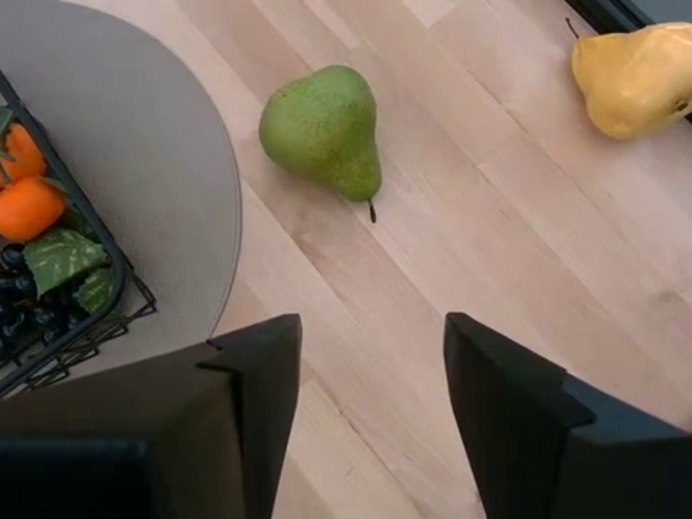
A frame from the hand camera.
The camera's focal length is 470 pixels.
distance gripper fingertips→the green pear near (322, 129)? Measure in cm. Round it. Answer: 21
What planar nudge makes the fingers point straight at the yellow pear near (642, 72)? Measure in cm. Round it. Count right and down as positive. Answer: 20, -6
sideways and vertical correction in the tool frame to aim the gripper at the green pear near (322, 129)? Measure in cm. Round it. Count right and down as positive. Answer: -1, -3
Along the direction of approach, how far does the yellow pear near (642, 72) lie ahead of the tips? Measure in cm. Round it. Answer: 23
